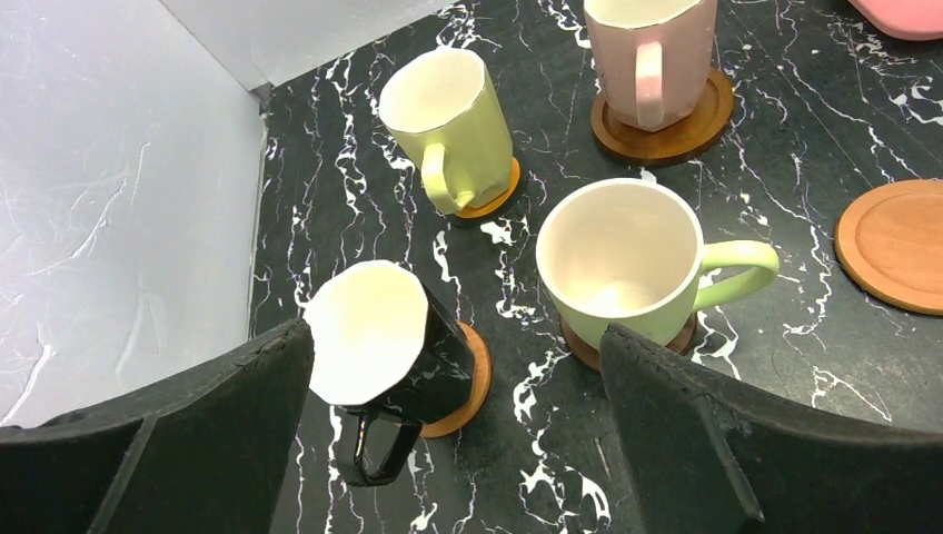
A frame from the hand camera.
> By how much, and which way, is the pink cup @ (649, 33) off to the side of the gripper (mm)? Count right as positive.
117
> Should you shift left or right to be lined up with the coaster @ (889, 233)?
right
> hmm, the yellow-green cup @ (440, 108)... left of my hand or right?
left
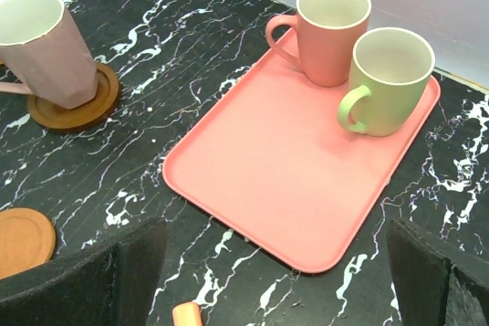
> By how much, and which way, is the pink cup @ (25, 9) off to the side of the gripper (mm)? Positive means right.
-272
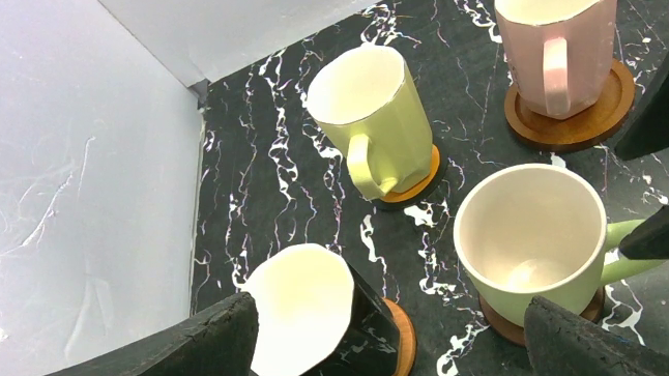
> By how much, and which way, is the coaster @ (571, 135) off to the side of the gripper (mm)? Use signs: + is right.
149
